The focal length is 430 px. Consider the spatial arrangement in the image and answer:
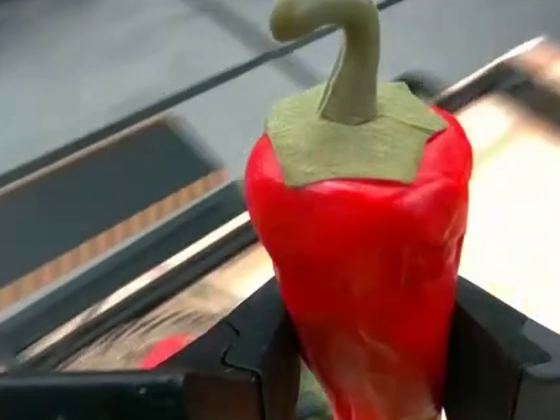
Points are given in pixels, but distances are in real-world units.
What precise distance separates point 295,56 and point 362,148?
233.5 cm

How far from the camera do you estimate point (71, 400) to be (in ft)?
0.124

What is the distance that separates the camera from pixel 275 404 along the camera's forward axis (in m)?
0.071

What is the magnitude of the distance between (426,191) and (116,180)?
1851mm

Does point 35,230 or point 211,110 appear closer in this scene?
point 35,230

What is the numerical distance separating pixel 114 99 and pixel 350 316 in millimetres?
2257

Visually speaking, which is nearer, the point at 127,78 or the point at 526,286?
the point at 526,286

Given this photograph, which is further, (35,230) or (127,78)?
(127,78)

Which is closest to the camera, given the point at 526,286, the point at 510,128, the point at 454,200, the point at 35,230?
the point at 454,200

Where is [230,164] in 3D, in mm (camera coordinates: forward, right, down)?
(1786, -199, -184)

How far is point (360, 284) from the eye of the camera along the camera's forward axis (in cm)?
6.7

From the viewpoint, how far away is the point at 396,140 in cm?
6.6

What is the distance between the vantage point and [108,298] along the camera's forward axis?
18.71 inches

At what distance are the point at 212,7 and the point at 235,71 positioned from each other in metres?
0.647

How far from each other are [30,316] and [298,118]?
1.606 ft

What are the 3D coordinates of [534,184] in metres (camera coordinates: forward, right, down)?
(0.546, 0.339, -0.034)

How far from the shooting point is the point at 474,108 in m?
0.647

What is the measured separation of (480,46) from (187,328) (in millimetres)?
2236

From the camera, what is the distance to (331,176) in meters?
0.064

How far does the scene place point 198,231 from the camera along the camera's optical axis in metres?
0.531

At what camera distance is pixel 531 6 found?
231.3 cm

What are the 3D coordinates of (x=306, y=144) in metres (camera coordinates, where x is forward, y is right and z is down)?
(0.068, 0.004, -0.010)

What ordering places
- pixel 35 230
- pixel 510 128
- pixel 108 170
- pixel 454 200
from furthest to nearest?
pixel 108 170 → pixel 35 230 → pixel 510 128 → pixel 454 200
